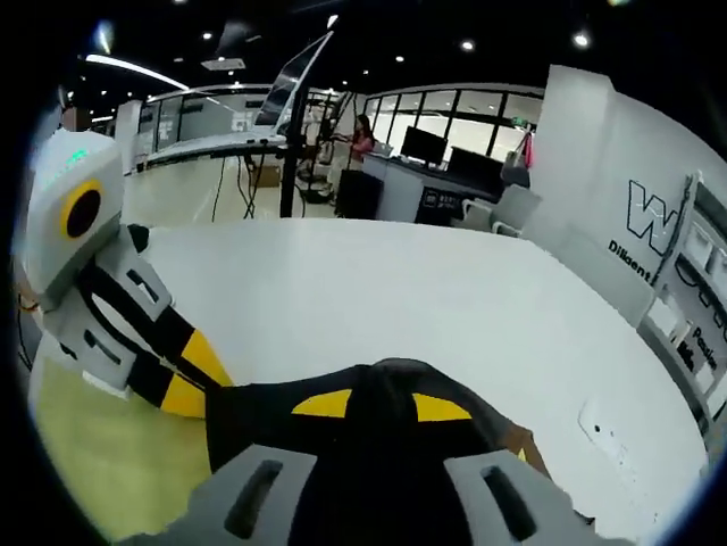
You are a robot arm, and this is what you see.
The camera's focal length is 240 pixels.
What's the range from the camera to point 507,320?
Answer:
27.3 centimeters
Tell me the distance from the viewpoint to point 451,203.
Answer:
193.7 centimeters
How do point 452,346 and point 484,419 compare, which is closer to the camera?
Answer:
Point 484,419
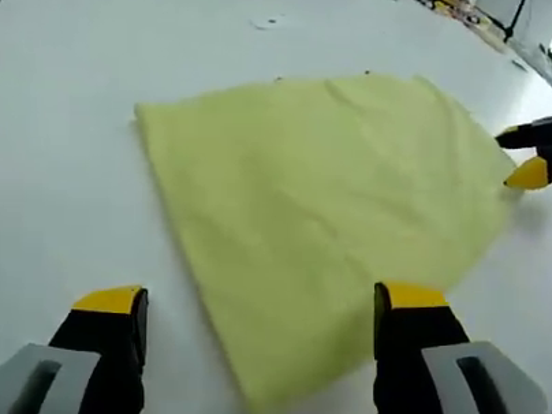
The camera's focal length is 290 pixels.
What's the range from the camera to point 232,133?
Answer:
19.4 centimeters
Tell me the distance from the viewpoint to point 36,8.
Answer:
26.1 centimeters
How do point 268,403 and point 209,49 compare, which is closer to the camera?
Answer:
Point 268,403
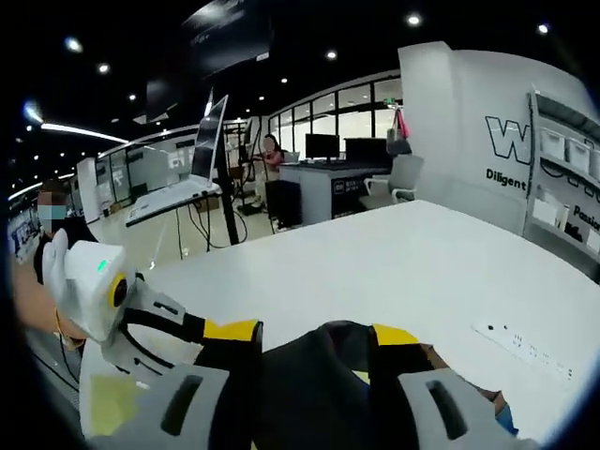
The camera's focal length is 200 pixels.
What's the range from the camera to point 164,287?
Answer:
28.6 centimeters
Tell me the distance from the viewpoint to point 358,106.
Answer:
314.2 centimeters
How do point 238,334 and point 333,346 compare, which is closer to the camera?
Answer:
Point 238,334
